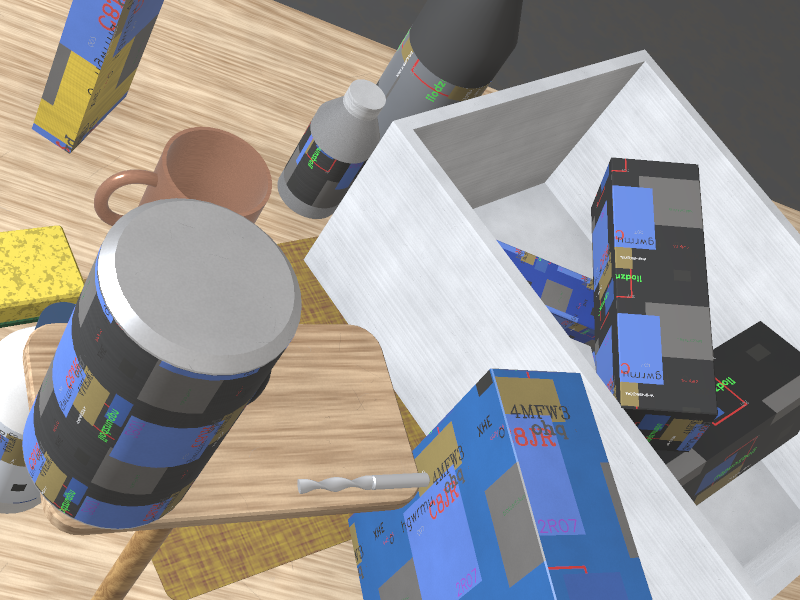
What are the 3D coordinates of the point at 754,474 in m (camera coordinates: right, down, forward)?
(0.306, 0.151, 1.064)

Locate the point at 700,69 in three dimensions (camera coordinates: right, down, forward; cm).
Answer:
(63.2, -48.4, 259.2)

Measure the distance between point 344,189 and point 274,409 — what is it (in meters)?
0.49

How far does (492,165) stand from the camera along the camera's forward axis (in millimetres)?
1030

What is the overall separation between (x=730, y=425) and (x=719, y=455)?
0.03 meters

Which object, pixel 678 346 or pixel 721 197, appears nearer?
pixel 678 346

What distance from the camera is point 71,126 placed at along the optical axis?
0.92 metres

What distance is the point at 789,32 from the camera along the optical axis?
2.85m

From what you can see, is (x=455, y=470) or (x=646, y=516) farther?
(x=646, y=516)

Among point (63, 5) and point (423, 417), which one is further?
point (63, 5)

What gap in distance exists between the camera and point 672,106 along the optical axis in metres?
1.03

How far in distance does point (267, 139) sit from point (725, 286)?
40.8cm

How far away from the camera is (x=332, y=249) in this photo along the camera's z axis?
95.1 centimetres

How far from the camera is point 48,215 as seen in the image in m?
0.90

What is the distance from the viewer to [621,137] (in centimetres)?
108.2

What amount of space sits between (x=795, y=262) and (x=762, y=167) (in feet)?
5.14

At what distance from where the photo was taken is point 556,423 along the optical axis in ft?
2.33
